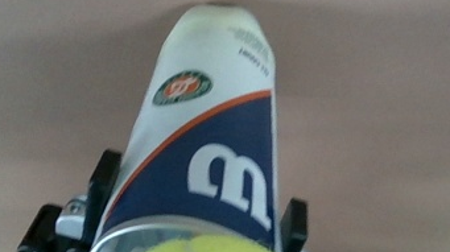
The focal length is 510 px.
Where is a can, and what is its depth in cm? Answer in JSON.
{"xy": [199, 161], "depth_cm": 18.3}
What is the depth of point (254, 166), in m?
0.195
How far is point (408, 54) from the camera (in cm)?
34.7
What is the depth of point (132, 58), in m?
0.369
